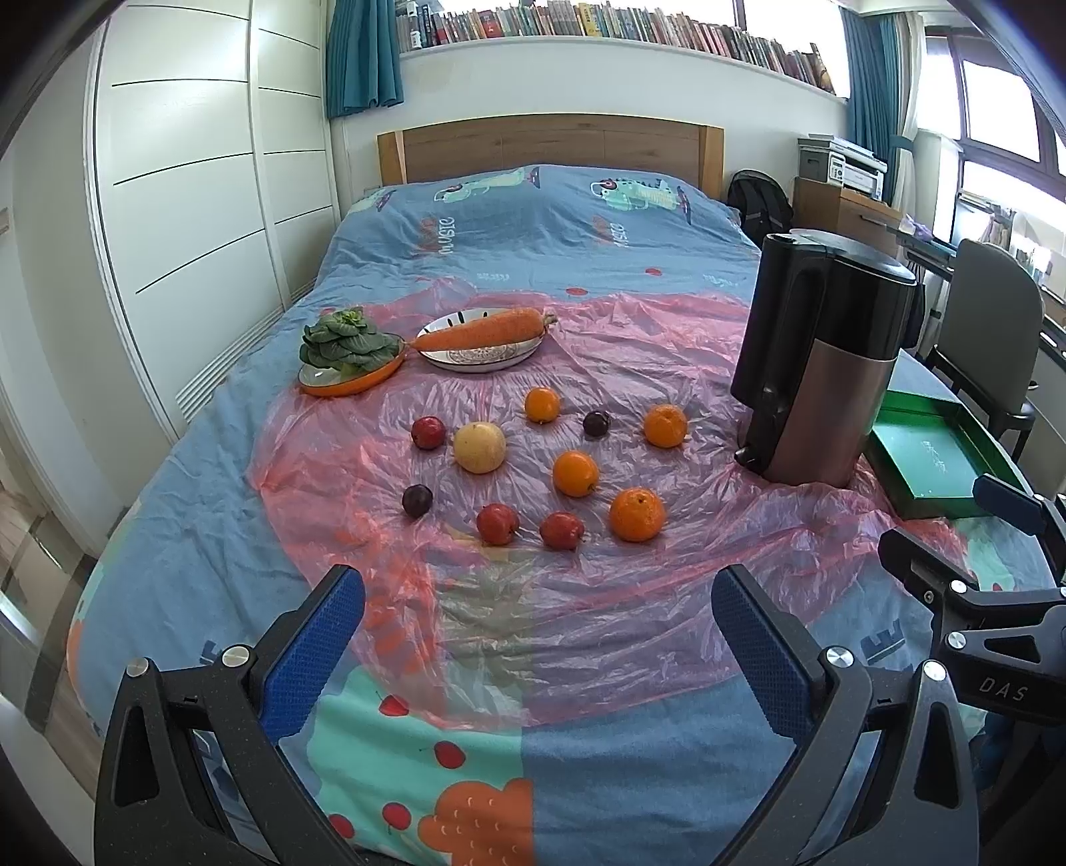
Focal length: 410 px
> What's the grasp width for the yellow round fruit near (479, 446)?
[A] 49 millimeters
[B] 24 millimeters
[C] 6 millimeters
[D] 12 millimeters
[A] 49 millimeters
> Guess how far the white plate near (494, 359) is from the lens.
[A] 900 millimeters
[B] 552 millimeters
[B] 552 millimeters
